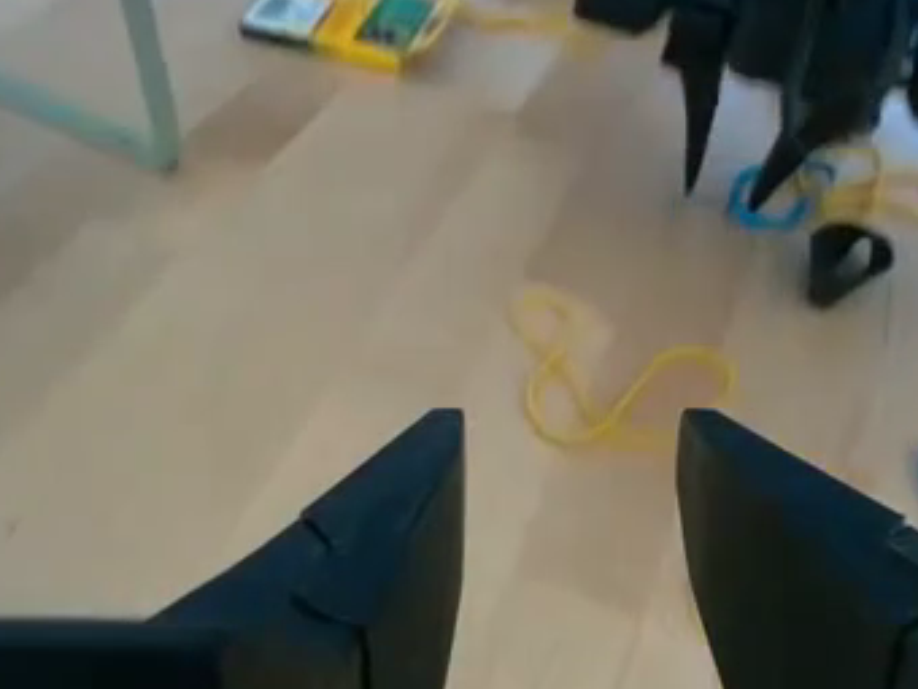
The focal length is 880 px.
Distance from the jaw tips to the small black clip at <838, 274> along the approach axis?
Answer: 11.3 inches.
How far left or right of the fingertips is the small black clip at <838, 274>?
Answer: About 5.9 inches to the right, I think.
